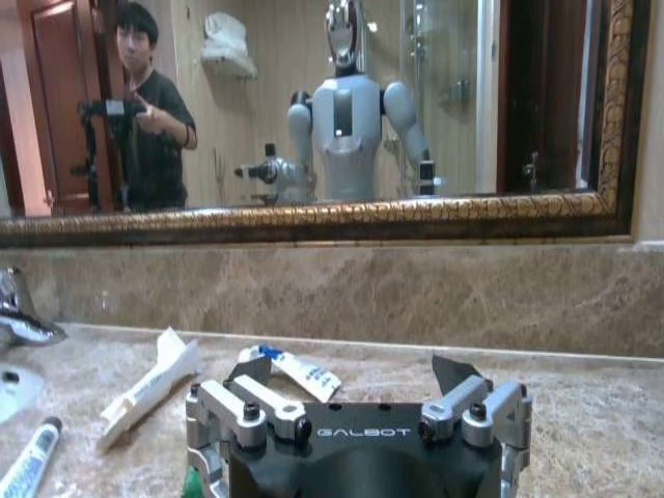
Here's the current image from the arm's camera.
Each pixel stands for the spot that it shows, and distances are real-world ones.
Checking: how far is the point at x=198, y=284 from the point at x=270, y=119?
8.0 ft
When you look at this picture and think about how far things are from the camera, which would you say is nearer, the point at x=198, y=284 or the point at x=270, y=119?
the point at x=198, y=284
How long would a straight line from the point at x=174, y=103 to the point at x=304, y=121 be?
2.4 ft
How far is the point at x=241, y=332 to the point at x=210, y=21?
8.0 ft
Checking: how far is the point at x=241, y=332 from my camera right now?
2.0 ft
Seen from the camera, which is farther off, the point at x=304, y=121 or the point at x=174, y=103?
the point at x=174, y=103
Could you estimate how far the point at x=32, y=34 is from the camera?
7.2 ft
